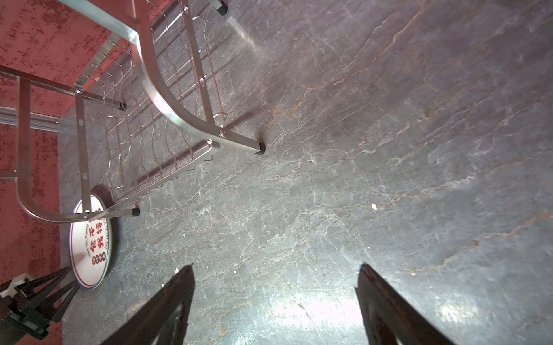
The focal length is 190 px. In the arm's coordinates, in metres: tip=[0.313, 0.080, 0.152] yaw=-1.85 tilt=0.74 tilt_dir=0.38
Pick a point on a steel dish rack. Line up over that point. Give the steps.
Steel dish rack: pixel (152, 89)
Spot straight below the gripper: (335, 229)
Error right in the picture ≈ -0.101 m
Error up in the picture ≈ 0.112 m
Picture right, in the arm's axes = (cos(yaw), sin(yaw)) = (cos(-1.85), sin(-1.85)) = (-0.276, -0.961)
Picture up, in the arm's axes = (-sin(yaw), cos(yaw)) = (0.961, -0.276)
Move = error right × picture right + error up × picture up = -0.101 × (-0.276, -0.961) + 0.112 × (0.961, -0.276) = (0.136, 0.066) m
New position = tip + move = (0.313, 0.080) + (0.136, 0.066) = (0.449, 0.146) m
Length of the move = √(0.136² + 0.066²) = 0.151 m
Lined up to begin with (within 0.02 m)? 0.151 ≥ 0.02, so no
